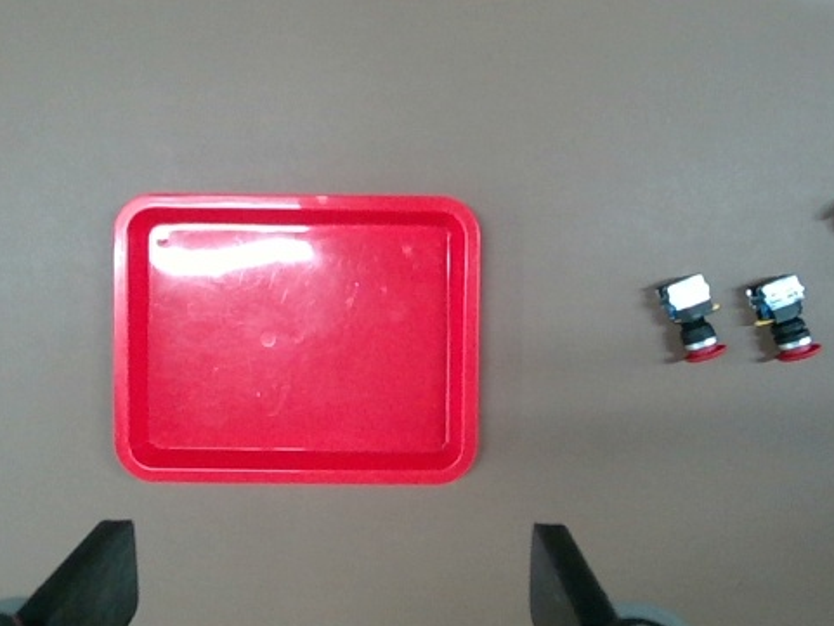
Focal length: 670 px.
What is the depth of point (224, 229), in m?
0.638
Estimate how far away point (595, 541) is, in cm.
65.5
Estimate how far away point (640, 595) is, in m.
0.657
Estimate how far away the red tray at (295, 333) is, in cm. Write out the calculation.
Physical size ≈ 33.3 cm
Edge pixels: (114, 337), (476, 340)
Size in the image = √((476 − 114)² + (340 − 337)²) = 362 px
Distance = focal length × physical size / size in the image = 670 × 33.3 / 362 = 61.6 cm
